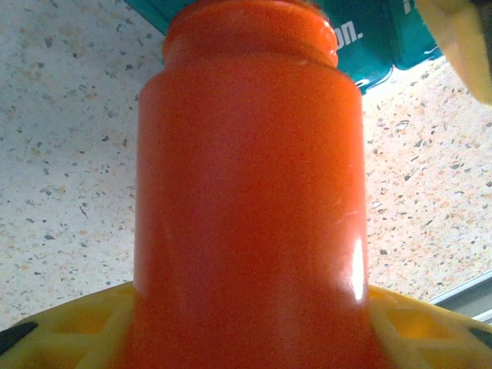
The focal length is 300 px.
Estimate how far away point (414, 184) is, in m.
0.145
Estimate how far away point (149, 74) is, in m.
0.109
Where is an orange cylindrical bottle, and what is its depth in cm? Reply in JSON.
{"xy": [251, 280], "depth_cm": 5.3}
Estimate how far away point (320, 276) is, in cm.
5.6
